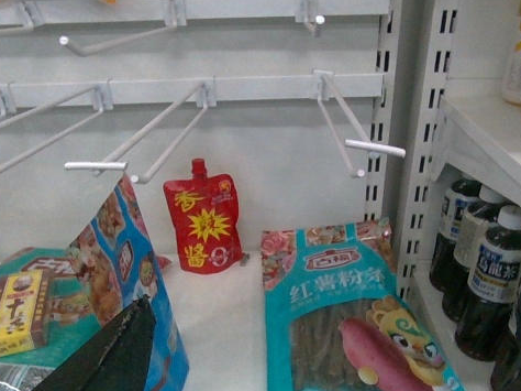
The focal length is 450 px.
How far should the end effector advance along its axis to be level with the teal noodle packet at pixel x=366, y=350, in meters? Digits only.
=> 0.251
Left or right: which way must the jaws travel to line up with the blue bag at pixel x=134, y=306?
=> left
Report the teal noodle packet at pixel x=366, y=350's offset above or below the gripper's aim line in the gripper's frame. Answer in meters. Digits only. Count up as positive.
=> -0.282
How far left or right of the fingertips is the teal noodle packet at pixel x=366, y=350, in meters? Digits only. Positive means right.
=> 0.072
